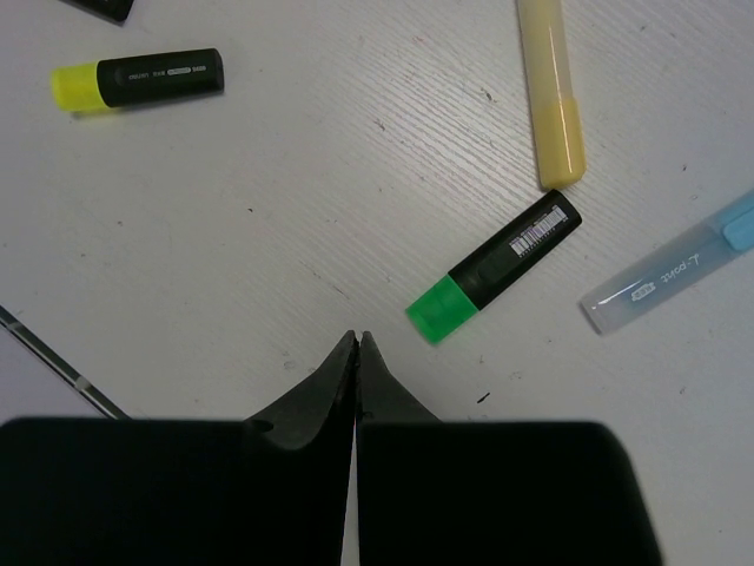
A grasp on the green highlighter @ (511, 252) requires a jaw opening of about 2.5 cm.
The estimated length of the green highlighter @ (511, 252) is 10.4 cm.
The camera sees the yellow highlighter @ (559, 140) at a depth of 23.3 cm.
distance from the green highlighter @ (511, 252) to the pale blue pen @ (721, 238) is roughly 10.2 cm
